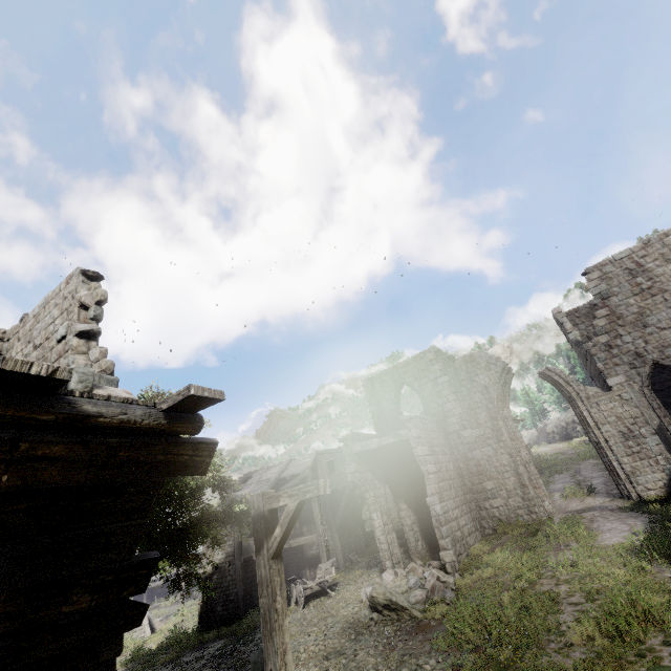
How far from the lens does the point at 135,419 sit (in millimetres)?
3570

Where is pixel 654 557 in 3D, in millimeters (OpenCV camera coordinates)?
(9174, 6372, 9641)

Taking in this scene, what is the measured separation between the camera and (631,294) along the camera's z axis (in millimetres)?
17016

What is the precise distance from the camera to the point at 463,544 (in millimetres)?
14984

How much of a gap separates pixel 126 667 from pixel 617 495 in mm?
26136

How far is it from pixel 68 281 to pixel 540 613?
47.8ft

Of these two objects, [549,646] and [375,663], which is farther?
[375,663]

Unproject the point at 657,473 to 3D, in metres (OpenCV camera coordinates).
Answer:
(14.25, 6.09, 14.83)

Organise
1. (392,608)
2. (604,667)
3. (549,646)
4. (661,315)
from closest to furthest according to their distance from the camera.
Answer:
1. (604,667)
2. (549,646)
3. (392,608)
4. (661,315)

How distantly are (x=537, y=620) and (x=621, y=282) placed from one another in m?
16.6

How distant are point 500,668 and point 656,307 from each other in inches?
680

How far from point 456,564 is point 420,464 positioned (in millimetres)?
3996

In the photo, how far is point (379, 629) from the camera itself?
11078 mm

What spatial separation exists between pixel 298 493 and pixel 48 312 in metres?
7.80

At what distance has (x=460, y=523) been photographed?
15719 mm

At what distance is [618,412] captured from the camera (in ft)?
53.0

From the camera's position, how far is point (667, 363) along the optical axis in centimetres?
1552

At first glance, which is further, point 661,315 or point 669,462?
point 661,315

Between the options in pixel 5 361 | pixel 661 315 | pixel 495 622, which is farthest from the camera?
pixel 661 315

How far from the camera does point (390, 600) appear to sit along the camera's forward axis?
1148 cm

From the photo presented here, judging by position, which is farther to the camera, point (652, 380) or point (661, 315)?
point (652, 380)

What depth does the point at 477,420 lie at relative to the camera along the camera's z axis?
64.3 feet

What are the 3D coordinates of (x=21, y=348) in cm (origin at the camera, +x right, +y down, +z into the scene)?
(-792, 33, 846)
